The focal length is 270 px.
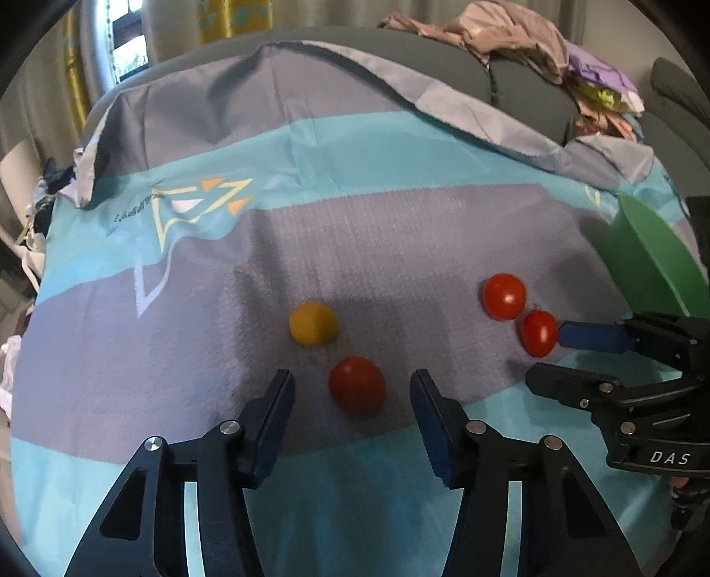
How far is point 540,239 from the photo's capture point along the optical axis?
0.193 m

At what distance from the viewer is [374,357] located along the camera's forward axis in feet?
0.501

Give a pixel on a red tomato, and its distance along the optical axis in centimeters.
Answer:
(357, 384), 12.3 centimeters

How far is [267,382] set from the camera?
0.124 meters

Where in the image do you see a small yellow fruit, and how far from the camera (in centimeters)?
(313, 322), 14.4 centimeters

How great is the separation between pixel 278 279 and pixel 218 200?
147mm

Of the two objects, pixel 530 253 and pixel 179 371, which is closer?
pixel 179 371

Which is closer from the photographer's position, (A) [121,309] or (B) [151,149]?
(A) [121,309]

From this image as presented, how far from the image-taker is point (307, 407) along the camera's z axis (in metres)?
0.133

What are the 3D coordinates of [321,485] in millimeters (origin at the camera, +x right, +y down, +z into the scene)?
(-16, 87, 110)

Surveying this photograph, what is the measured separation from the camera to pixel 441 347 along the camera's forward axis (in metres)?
0.156

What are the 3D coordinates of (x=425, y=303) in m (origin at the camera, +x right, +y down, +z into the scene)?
(0.046, -0.001, 0.172)

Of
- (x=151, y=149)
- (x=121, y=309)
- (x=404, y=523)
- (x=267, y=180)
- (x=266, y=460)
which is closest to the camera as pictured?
(x=266, y=460)

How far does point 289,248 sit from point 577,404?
19.2 cm

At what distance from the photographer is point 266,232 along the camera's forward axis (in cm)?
17.7

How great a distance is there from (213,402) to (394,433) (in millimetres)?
91

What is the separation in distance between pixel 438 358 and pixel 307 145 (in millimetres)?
313

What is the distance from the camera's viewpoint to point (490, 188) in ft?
0.696

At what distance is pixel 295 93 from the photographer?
0.981ft
